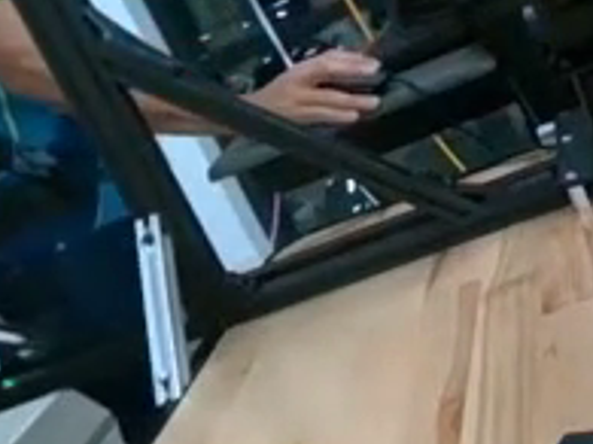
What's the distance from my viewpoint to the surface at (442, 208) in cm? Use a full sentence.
In camera coordinates, the surface at (442, 208) has a depth of 75.3 centimeters.
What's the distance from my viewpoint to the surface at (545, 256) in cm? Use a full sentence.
In camera coordinates, the surface at (545, 256) has a depth of 64.3 centimeters.
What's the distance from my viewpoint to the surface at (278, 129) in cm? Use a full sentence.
In camera coordinates, the surface at (278, 129) has a depth of 75.9 centimeters.
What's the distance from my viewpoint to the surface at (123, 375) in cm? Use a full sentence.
In camera coordinates, the surface at (123, 375) has a depth of 83.0 centimeters.
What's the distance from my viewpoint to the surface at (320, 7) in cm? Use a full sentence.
In camera coordinates, the surface at (320, 7) has a depth of 390.3 centimeters.
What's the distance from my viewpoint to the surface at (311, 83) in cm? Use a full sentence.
In camera coordinates, the surface at (311, 83) has a depth of 104.0 centimeters.
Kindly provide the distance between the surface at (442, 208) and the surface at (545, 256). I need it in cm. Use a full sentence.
A straight line from the surface at (442, 208) to the surface at (545, 256) would be 12.7 centimeters long.
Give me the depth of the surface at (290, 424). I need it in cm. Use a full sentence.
The camera sees the surface at (290, 424) at a depth of 59.0 centimeters.
